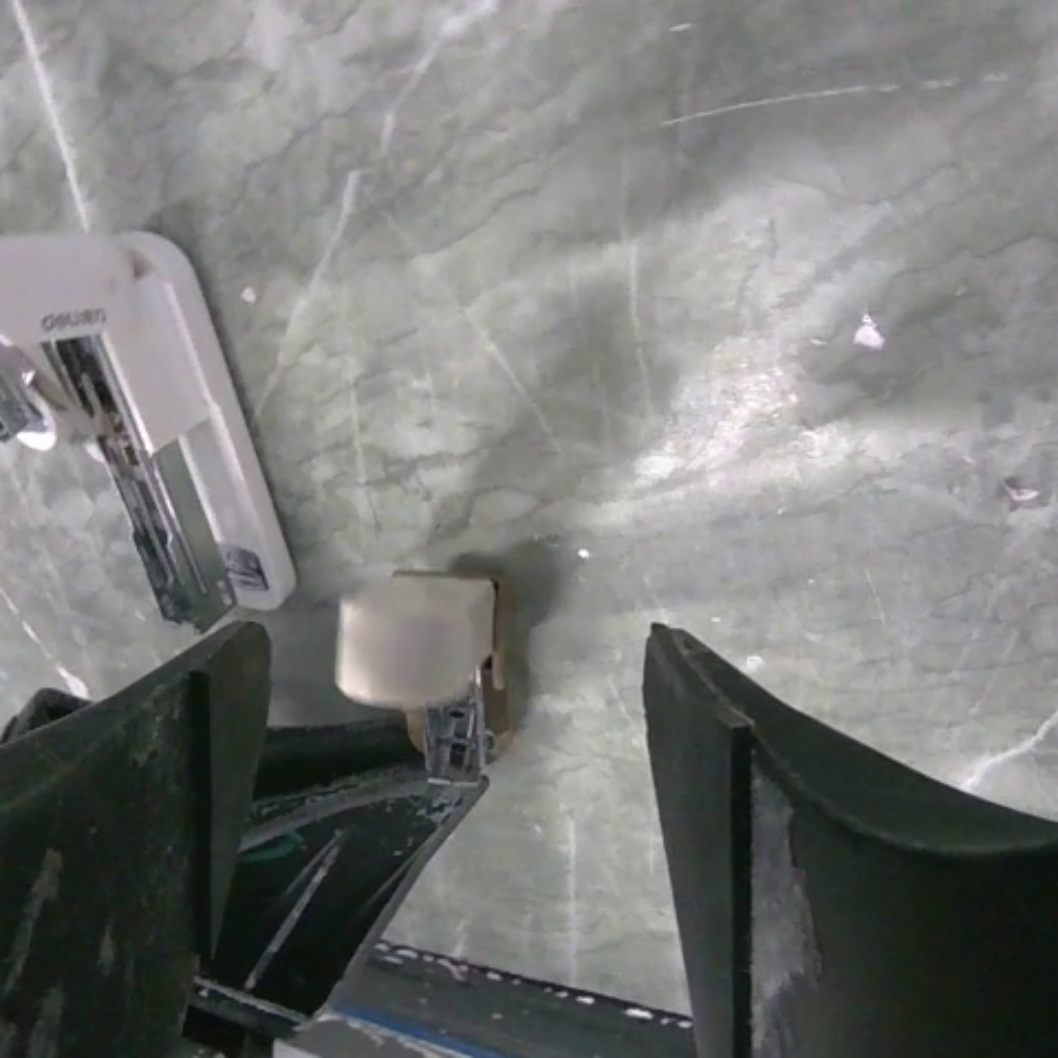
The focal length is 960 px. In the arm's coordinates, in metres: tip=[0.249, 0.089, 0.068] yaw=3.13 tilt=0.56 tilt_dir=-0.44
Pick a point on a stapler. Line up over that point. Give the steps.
Stapler: pixel (69, 314)
Where the gripper would land: (620, 452)
Error right in the image ≈ -0.105 m
Error up in the image ≈ 0.022 m
Image right, in the arm's axes = (cos(yaw), sin(yaw)) = (cos(3.13), sin(3.13)) = (-1.000, 0.012)
Image up, in the arm's axes = (-sin(yaw), cos(yaw)) = (-0.012, -1.000)
Move = error right × image right + error up × image up = -0.105 × (-1.000, 0.012) + 0.022 × (-0.012, -1.000) = (0.105, -0.023) m
New position = tip + move = (0.249, 0.089) + (0.105, -0.023) = (0.354, 0.066) m
Distance to move = √(0.105² + (-0.023)²) = 0.107 m
Lined up already (within 0.02 m)? 0.107 ≥ 0.02, so no
